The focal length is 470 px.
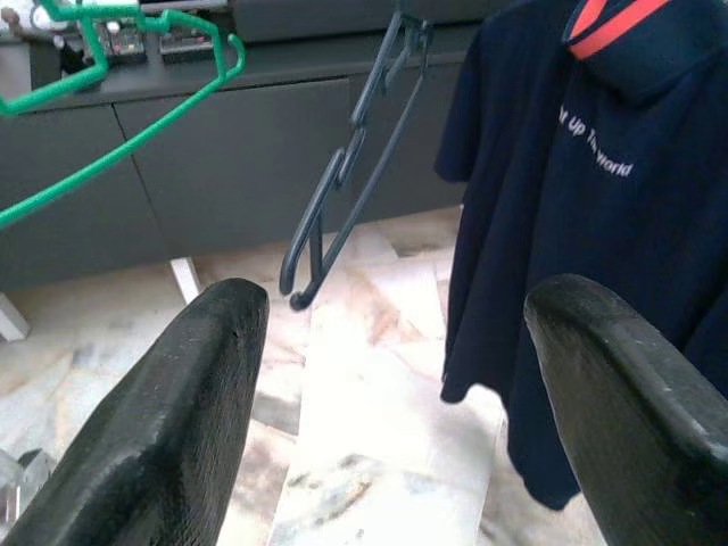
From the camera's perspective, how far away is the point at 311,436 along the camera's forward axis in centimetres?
88.4

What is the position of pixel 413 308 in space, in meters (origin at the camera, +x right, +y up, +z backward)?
(0.108, -0.095, -1.130)

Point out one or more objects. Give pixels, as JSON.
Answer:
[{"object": "black hanger", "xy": [347, 171]}]

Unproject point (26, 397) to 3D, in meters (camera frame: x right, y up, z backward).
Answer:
(-0.702, -0.262, -0.933)

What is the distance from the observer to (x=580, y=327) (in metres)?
0.079

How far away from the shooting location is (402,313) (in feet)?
3.675

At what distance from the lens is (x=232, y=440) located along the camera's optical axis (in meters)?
0.077

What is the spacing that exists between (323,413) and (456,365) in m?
0.324

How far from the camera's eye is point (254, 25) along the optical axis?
0.826 metres

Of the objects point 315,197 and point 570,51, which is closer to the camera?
point 315,197

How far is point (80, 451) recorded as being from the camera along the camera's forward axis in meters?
0.056

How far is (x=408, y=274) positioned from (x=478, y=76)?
2.480 ft

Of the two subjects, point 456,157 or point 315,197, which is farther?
point 456,157

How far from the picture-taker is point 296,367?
1000 mm

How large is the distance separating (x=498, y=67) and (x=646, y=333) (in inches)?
17.87

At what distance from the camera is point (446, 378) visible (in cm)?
79.8

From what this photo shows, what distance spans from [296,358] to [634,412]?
990 mm
